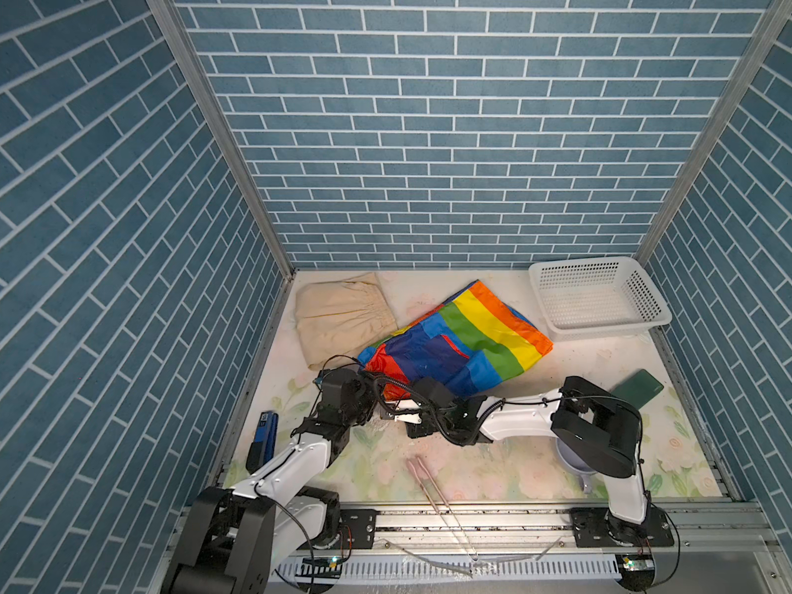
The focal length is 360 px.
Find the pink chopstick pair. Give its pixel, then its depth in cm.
(426, 473), 79.8 cm
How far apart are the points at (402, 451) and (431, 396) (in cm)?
25.3
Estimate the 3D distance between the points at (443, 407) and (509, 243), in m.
0.676
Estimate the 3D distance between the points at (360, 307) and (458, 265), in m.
0.383
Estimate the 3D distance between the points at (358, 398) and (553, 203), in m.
0.763
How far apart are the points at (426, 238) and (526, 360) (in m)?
0.499
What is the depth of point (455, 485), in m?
0.813
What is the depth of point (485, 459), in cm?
84.8
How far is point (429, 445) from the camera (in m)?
0.868
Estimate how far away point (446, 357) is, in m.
0.997
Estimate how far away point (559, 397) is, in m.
0.539
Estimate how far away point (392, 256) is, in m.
1.240
